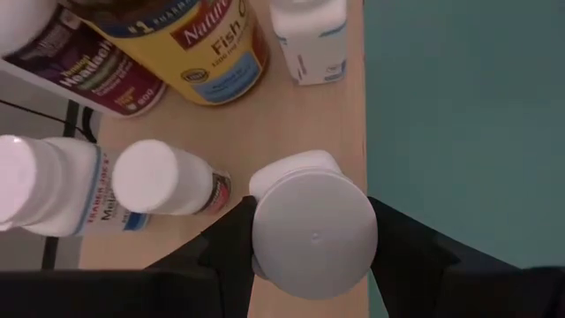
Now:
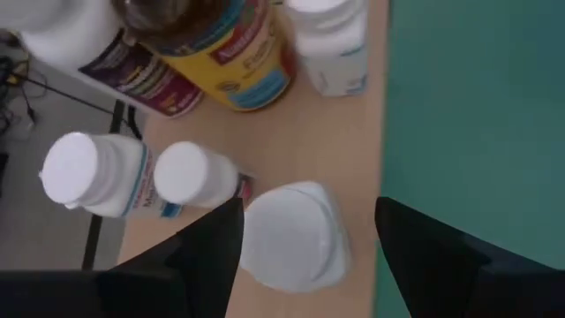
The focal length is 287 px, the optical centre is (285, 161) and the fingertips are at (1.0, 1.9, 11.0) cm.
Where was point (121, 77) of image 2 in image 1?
[63, 67]
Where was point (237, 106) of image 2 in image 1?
[205, 99]
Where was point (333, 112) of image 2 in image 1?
[312, 101]
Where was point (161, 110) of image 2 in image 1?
[117, 109]
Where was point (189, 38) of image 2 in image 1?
[146, 13]
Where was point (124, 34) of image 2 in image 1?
[63, 13]
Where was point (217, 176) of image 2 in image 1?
[190, 176]
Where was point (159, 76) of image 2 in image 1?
[112, 67]
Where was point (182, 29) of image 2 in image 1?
[137, 4]
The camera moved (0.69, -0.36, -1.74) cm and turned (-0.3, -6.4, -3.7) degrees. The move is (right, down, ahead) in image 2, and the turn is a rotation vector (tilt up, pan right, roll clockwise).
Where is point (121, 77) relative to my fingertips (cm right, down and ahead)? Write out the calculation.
Same point in image 1: (63, 67)
Lens distortion: small
With the camera's turn undone = (63, 67) rotated by (0.3, 6.4, 3.7) degrees = (116, 60)
Shift in y = 60 − 77 = -17 px
Pixels from centre = 60 − 161 = -101 px
Depth = (focal length × move down − pixels from centre × move ahead) ÷ shift = (287 × (-0.36) − (-101) × (-1.74)) ÷ (-17) = (-103.32 − 175.74) ÷ (-17) = -279.06 ÷ (-17) = 16.4 cm
Right of the camera ≈ -9.5 cm
Down from the camera ≈ -4.9 cm
Offset = (right, down, depth) − fingertips = (-9.5, -4.9, 16.4) − (1.0, 1.9, 11.0) = (-10.5, -6.8, 5.4) cm
Between the fingers? no
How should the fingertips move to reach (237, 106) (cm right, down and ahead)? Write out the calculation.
Same point in image 1: (205, 99)
Lens distortion: small
With the camera's turn undone = (205, 99) rotated by (0.3, 6.4, 3.7) degrees = (243, 95)
Shift in y = 95 − 106 = -11 px
Pixels from centre = 95 − 161 = -66 px
Depth = (focal length × move down − pixels from centre × move ahead) ÷ shift = (287 × (-0.36) − (-66) × (-1.74)) ÷ (-11) = (-103.32 − 114.84) ÷ (-11) = -218.16 ÷ (-11) = 19.8 cm
Right of the camera = (x − centre x) × depth ÷ focal length = (237 − 285) × 19.8 ÷ 287 = -3.3 cm
Down from the camera = (y − centre y) × depth ÷ focal length = (106 − 161) × 19.8 ÷ 287 = -3.8 cm
Offset = (right, down, depth) − fingertips = (-3.3, -3.8, 19.8) − (1.0, 1.9, 11.0) = (-4.3, -5.7, 8.8) cm
Between the fingers? no
